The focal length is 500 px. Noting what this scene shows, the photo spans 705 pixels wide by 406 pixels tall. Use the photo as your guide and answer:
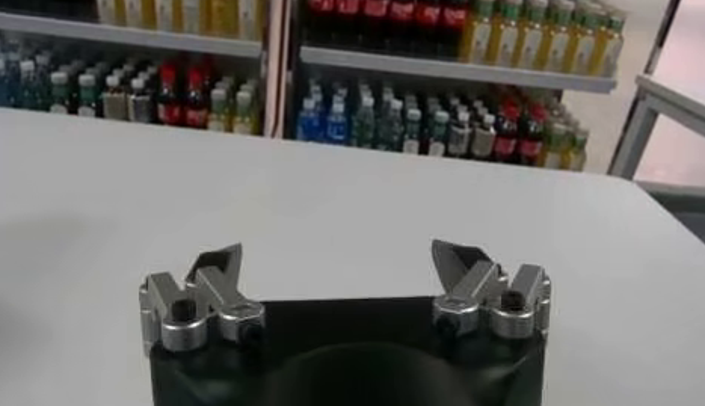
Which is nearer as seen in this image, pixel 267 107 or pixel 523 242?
pixel 523 242

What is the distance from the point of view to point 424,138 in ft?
4.71

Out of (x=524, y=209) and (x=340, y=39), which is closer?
(x=524, y=209)

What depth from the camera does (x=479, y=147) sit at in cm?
143.1

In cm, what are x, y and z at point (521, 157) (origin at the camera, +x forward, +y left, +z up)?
(146.2, -49.5, 13.3)

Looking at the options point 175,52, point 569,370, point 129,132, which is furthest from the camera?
point 175,52

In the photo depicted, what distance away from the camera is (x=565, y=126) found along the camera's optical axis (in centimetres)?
144.1

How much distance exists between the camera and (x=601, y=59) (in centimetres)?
135.2

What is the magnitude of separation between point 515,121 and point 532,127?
50 mm

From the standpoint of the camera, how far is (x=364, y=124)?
4.588 feet

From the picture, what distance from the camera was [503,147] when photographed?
1.44m

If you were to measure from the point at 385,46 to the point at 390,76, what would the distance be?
24.6cm

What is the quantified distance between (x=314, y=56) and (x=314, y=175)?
0.86 meters

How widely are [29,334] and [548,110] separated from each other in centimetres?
155.9

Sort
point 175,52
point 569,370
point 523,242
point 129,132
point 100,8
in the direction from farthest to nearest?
point 175,52
point 100,8
point 129,132
point 523,242
point 569,370

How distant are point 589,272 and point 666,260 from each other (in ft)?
0.30

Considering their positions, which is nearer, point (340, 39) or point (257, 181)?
point (257, 181)

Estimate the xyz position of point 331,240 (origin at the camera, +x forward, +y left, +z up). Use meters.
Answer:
(0.405, 0.017, -0.030)

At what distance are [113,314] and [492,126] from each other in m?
1.28

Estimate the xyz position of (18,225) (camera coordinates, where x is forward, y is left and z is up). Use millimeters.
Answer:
(368, 247, -17)

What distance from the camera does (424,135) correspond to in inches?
56.42

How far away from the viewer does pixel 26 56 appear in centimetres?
138.1

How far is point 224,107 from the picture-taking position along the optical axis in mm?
1379
